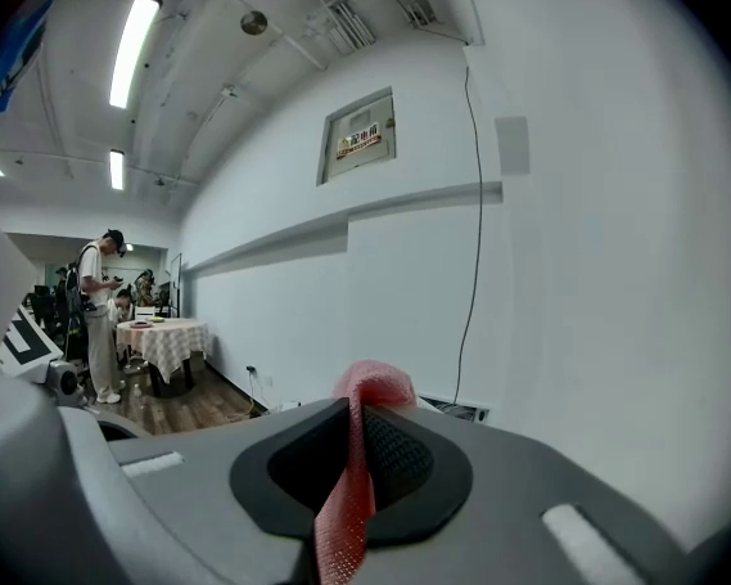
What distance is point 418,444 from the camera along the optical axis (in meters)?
0.060

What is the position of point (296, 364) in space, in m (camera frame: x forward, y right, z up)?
(1.209, -0.465, -0.485)

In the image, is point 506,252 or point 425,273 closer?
point 506,252

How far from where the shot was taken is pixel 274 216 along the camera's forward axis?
3.900 feet

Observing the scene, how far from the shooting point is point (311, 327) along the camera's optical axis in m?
1.145

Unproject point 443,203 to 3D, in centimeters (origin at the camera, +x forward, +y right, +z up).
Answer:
(69.4, 30.4, 34.2)

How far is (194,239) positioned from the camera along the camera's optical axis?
2.329 metres

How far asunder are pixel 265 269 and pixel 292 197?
2.070ft

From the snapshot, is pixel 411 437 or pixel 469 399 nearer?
pixel 411 437

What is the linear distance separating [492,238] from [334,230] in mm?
807

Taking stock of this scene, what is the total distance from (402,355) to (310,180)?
1064 millimetres

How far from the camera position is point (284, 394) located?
1270 mm

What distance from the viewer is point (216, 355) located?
1971mm

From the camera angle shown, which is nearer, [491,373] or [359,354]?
[491,373]

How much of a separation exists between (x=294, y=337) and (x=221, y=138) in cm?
287.4

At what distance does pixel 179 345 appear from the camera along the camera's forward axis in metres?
1.310

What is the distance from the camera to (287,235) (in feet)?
4.002

